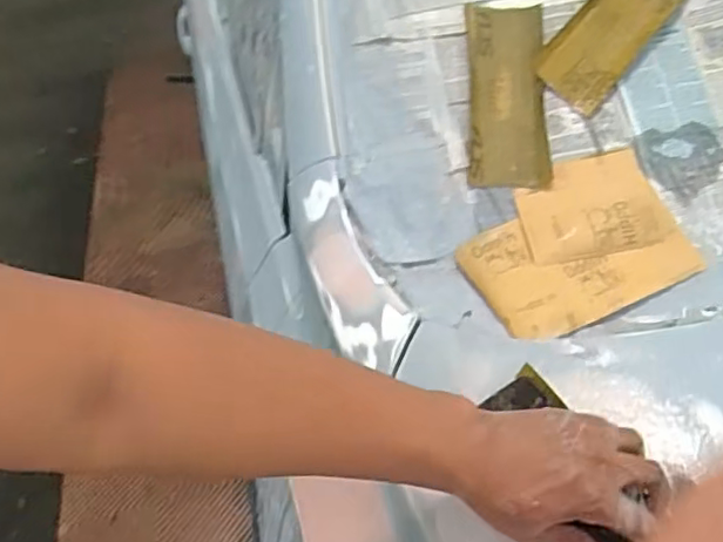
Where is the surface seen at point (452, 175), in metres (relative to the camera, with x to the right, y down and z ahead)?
(0.098, -0.103, 0.751)

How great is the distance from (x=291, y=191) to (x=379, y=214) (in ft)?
0.34

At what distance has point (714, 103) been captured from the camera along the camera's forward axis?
2.468 ft

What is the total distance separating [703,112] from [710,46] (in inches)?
3.49

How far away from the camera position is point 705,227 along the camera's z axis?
705 millimetres

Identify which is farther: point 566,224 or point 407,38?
point 407,38

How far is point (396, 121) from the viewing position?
2.559ft

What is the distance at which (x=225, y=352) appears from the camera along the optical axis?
0.39m

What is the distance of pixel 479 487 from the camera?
463 mm

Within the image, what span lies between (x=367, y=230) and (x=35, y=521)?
1352 mm

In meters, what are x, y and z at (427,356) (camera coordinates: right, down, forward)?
(0.061, 0.077, 0.636)

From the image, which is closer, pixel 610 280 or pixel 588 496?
pixel 588 496

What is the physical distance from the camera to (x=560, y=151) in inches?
29.50

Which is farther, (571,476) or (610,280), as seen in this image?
(610,280)

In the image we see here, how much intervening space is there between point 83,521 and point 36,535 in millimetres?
127

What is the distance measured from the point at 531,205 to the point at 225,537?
1202mm

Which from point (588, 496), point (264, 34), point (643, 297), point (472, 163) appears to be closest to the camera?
point (588, 496)

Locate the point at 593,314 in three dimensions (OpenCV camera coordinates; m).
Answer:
(0.226, 0.043, 0.664)

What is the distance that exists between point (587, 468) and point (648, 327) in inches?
8.54

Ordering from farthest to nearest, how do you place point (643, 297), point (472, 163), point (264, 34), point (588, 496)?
point (264, 34)
point (472, 163)
point (643, 297)
point (588, 496)

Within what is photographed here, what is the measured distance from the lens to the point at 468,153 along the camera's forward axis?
75.3cm

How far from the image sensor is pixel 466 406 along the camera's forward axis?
475mm

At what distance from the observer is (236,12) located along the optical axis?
3.805 feet
